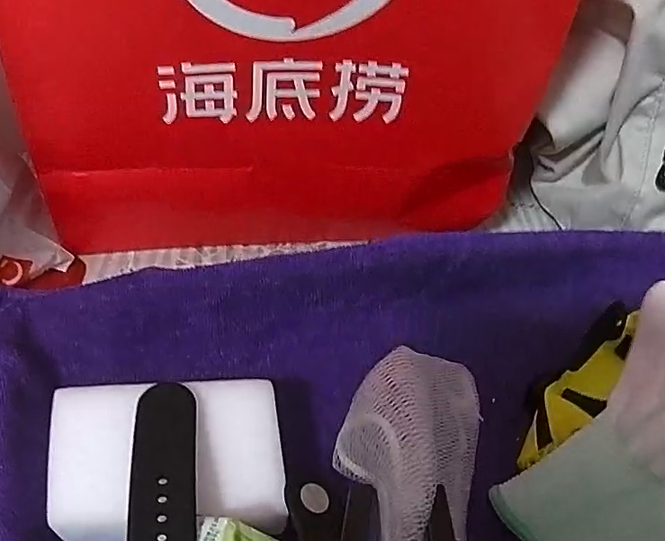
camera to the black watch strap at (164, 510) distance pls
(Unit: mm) Roughly 143 mm
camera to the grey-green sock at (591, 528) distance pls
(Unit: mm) Roughly 162 mm
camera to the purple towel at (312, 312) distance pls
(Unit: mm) Roughly 232 mm
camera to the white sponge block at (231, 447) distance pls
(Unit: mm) Roughly 169 mm
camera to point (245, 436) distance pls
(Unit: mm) Roughly 173 mm
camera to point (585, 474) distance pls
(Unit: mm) Roughly 169 mm
